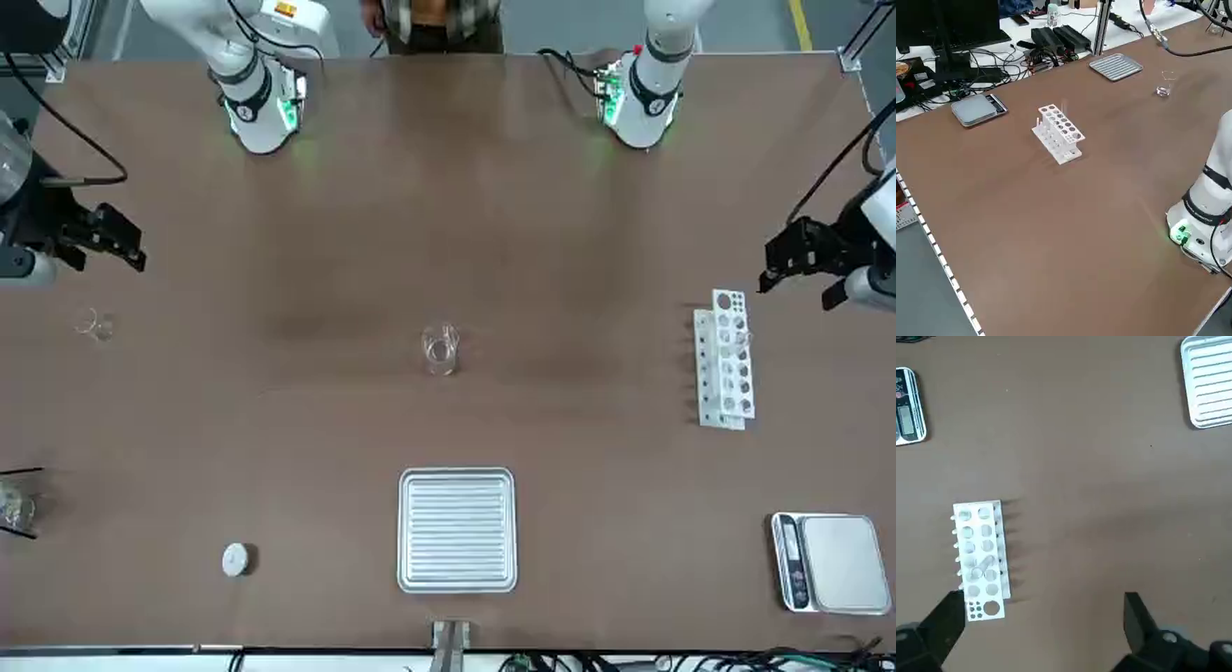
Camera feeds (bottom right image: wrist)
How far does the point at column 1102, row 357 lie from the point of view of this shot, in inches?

Seen from the camera, the point at column 1102, row 357 lies at a depth of 23.1 in.

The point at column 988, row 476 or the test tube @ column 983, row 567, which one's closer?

Of the test tube @ column 983, row 567 and the point at column 988, row 476, nearest the camera position is the test tube @ column 983, row 567.

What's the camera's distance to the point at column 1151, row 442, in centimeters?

Looking through the camera, the point at column 1151, row 442 is about 60.9 cm away.

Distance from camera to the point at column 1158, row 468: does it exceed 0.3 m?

yes

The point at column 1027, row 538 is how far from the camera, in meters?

In camera coordinates, the point at column 1027, row 538 has a depth of 0.604 m.

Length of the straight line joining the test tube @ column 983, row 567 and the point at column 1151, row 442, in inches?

The direct distance between the test tube @ column 983, row 567 and the point at column 1151, row 442 works out to 17.4 in.

